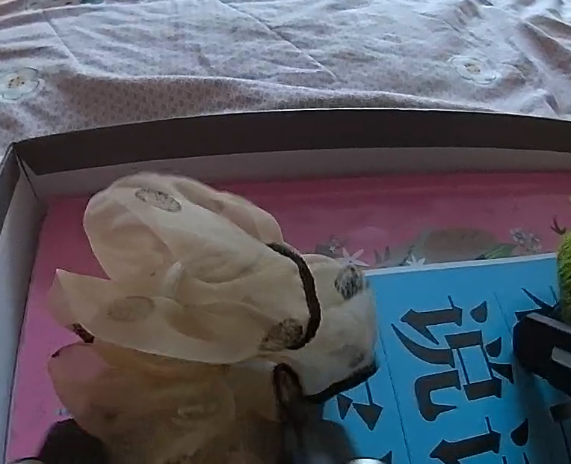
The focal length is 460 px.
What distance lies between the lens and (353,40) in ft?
0.88

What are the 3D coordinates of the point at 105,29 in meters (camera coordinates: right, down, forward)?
(-0.113, -0.137, 0.268)

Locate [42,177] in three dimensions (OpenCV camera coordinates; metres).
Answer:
(-0.094, -0.023, 0.162)

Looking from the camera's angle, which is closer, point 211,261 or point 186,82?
point 211,261

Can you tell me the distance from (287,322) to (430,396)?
6.9cm

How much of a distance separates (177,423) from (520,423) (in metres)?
0.11

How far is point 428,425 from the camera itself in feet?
0.41

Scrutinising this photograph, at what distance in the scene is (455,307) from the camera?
0.15 meters

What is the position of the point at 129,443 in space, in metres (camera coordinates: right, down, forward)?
(-0.030, 0.042, 0.080)

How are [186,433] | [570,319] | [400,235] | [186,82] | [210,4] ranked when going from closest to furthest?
[186,433], [570,319], [400,235], [186,82], [210,4]

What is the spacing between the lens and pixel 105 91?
0.704 feet

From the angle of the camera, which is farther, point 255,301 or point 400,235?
point 400,235

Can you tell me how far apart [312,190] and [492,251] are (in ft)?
0.25

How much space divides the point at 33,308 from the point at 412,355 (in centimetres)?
12.7

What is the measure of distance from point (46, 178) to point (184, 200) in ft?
0.31

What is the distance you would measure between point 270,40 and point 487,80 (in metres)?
0.14

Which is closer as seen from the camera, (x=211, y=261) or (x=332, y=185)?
(x=211, y=261)

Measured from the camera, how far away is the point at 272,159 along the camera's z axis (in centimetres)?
18.3

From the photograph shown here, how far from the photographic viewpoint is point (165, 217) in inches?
3.70

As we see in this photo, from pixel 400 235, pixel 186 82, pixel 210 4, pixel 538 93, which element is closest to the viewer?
pixel 400 235

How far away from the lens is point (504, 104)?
9.49 inches

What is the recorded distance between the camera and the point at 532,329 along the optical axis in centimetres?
13.4

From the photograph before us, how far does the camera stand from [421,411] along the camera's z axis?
5.08 inches
